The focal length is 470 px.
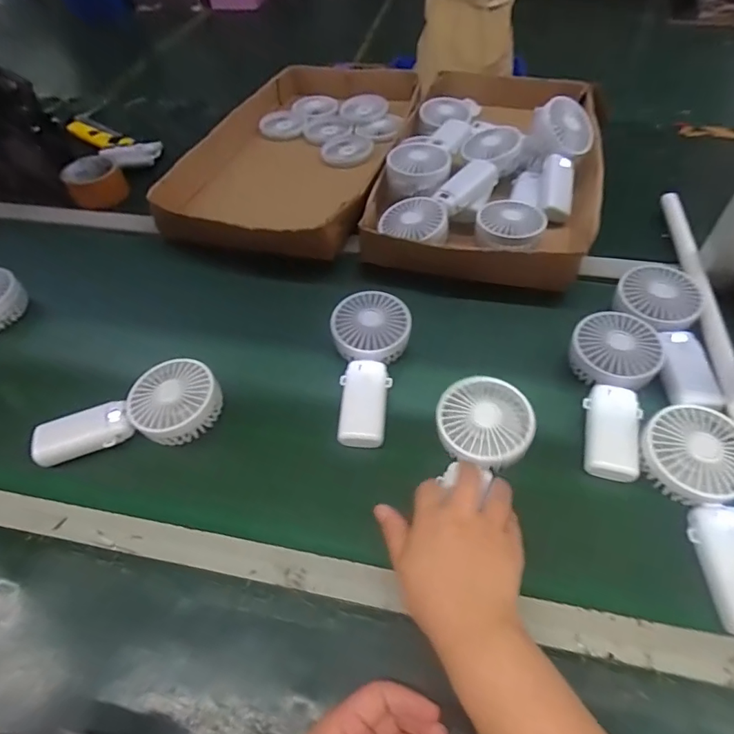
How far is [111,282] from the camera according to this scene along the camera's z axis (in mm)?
724

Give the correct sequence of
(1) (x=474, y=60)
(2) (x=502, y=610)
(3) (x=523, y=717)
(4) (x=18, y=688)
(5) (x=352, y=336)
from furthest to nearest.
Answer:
(1) (x=474, y=60) > (5) (x=352, y=336) > (4) (x=18, y=688) > (2) (x=502, y=610) > (3) (x=523, y=717)

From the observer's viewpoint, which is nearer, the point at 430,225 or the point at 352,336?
the point at 352,336

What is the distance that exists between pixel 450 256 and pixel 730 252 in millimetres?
314

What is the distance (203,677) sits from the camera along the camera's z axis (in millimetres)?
351

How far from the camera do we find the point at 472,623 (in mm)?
303

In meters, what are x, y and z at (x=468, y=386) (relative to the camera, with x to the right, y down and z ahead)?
(0.100, 0.019, 0.467)

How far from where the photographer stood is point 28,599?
1.245 feet

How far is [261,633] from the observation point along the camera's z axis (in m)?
0.368

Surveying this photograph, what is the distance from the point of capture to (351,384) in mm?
491

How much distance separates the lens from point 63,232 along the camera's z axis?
0.696 meters

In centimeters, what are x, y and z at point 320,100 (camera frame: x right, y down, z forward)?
(-9.0, -51.6, 91.8)

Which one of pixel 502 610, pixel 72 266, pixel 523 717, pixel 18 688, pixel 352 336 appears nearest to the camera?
pixel 523 717

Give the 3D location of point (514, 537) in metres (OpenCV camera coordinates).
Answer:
(0.111, 0.128, 0.357)

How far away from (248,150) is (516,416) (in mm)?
658

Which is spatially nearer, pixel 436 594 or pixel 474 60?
pixel 436 594

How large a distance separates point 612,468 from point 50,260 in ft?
2.492

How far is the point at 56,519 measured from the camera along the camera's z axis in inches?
16.86

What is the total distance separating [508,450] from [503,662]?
0.178 meters

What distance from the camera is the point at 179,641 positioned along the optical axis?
36.4cm

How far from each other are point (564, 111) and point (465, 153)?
141mm

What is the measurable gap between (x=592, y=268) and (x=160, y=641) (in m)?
0.582
